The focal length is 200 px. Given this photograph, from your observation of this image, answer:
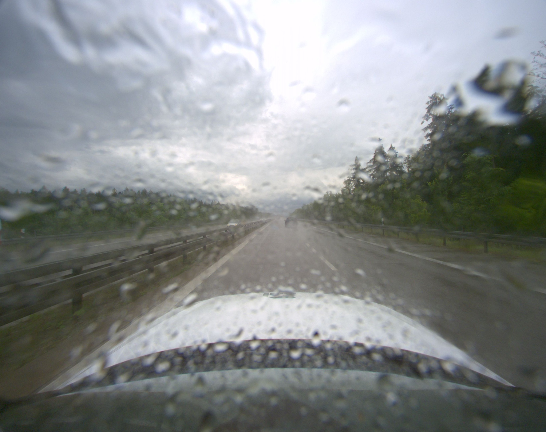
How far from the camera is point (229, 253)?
8612mm

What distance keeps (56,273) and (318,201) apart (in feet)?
133

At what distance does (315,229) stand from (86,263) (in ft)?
131

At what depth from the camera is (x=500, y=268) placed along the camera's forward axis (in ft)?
18.5

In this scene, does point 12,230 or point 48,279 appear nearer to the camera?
point 48,279

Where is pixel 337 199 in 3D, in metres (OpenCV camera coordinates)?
(10.96, -2.70, 37.15)

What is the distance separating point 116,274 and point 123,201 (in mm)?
27262

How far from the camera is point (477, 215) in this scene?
38.1ft

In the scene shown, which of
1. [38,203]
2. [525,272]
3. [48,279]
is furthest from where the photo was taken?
[38,203]

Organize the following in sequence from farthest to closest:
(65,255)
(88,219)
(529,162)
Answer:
(529,162), (88,219), (65,255)

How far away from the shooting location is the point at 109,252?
13.3 feet

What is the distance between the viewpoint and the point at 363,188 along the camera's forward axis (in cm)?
2802

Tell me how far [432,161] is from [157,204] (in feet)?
150

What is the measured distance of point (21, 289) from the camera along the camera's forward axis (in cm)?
290

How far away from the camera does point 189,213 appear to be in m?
42.8

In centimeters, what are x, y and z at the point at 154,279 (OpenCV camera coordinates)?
(-320, 167, 535)

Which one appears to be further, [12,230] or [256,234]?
[256,234]

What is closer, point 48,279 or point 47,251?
point 48,279

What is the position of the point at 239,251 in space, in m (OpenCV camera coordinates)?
(-1.70, 1.67, 9.33)

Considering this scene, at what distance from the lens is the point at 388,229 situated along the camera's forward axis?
16149 mm

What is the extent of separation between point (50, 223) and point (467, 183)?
72.9 ft

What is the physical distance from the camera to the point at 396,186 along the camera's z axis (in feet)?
65.4

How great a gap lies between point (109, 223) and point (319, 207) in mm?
33339
